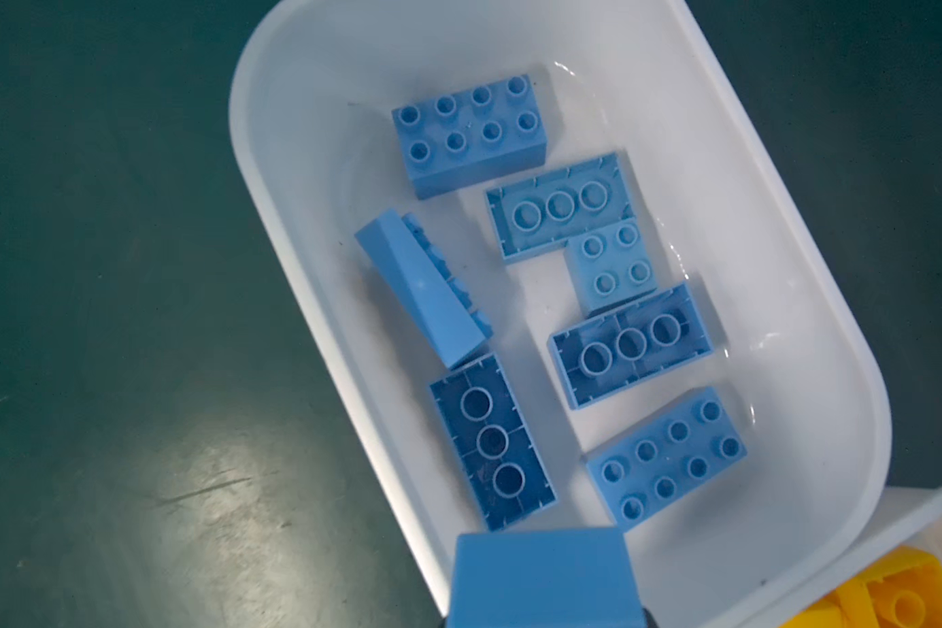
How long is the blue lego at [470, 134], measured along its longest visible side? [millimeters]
62mm end to end.
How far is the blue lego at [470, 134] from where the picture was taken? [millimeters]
Close to 204mm.
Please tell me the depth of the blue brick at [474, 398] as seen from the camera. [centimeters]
That's 19.4cm.
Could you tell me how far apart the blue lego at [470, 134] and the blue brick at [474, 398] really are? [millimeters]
Looks like 110mm.
